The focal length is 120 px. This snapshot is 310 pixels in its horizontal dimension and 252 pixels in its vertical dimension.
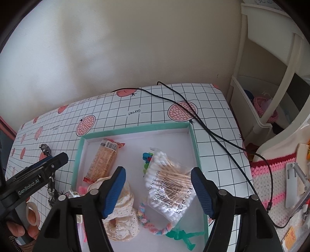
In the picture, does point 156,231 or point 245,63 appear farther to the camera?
point 245,63

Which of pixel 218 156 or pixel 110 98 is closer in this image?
pixel 218 156

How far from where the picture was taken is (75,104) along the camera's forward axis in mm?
345

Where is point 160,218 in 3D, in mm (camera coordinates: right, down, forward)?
(5, 128, 153)

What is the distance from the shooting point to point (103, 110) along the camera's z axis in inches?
11.85

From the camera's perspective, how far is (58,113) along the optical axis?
345 mm

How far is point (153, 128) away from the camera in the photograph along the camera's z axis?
0.218 m

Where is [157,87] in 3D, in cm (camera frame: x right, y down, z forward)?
(0.1, -13.7, 31.6)

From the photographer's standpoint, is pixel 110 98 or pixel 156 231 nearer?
pixel 156 231

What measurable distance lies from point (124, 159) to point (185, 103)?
0.187 m

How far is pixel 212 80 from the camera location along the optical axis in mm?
354

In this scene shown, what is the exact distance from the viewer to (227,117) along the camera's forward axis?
0.775ft

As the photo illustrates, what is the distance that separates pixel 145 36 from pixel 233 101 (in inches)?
14.13

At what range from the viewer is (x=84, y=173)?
0.207 meters

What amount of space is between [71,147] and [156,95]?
25.8 cm

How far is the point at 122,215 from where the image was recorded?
133 millimetres

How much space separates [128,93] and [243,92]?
0.335 m
